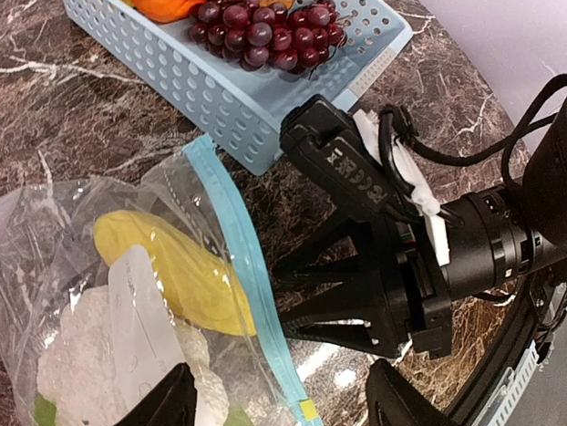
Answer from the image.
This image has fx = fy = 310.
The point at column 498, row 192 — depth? 150 millimetres.
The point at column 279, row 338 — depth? 146 millimetres.
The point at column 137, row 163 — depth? 217 millimetres.
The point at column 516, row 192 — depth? 139 millimetres.
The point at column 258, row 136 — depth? 195 millimetres.
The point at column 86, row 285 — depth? 184 millimetres.
